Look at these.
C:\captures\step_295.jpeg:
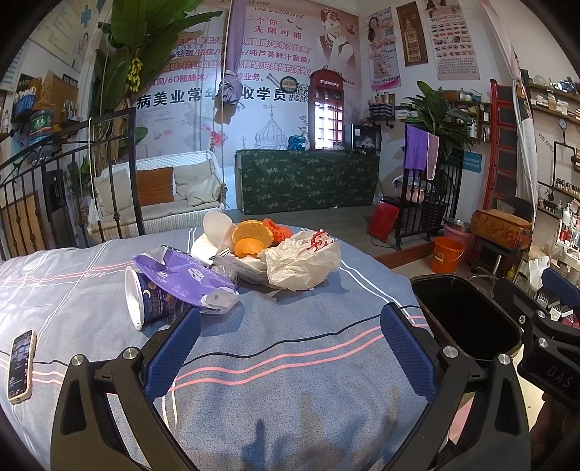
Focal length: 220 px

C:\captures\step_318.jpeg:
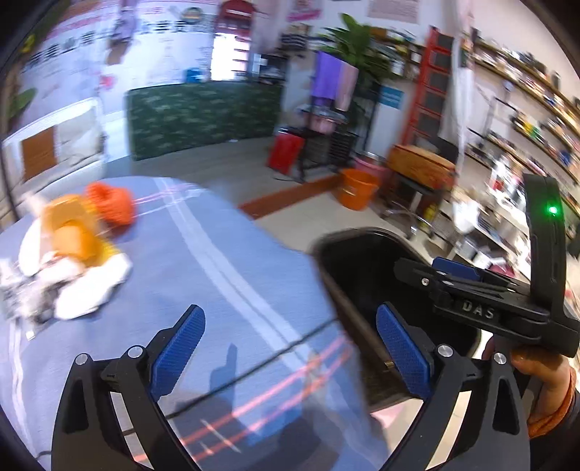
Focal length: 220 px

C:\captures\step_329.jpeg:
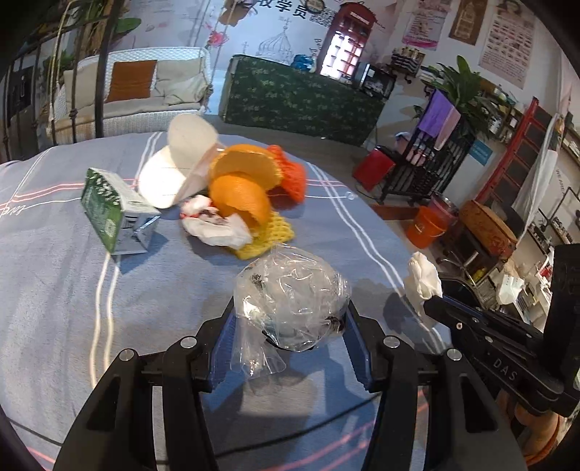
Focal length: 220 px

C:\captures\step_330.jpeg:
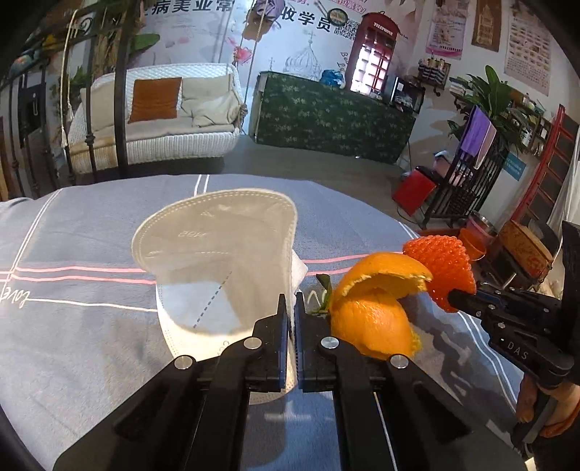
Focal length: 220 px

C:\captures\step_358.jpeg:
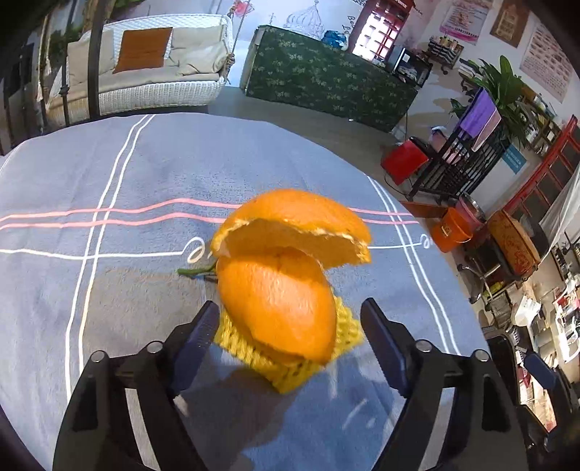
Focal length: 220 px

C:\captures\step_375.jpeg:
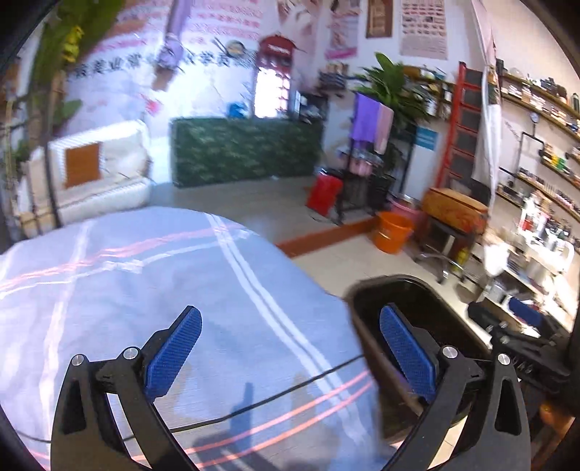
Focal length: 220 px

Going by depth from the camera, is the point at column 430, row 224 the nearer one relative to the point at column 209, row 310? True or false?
false
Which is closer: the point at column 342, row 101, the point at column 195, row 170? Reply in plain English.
The point at column 195, row 170.
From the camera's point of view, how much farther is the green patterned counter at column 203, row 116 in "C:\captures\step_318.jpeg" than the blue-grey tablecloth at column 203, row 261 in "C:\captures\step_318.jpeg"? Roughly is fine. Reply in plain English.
Approximately 1723 mm.
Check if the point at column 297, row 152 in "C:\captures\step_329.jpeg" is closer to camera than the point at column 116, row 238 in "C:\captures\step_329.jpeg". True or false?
false
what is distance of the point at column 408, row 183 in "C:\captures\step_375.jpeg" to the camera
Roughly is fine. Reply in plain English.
Around 2070 mm.
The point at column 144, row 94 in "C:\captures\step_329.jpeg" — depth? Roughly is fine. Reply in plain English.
It's roughly 1077 mm from the lens.
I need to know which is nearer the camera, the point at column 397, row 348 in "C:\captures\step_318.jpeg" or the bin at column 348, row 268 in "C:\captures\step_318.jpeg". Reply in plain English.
Should be the point at column 397, row 348 in "C:\captures\step_318.jpeg".
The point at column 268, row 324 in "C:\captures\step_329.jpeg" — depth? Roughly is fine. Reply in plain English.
Around 99 mm.
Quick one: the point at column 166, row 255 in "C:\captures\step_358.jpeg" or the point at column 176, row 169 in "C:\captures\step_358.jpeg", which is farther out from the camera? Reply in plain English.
That's the point at column 176, row 169 in "C:\captures\step_358.jpeg".
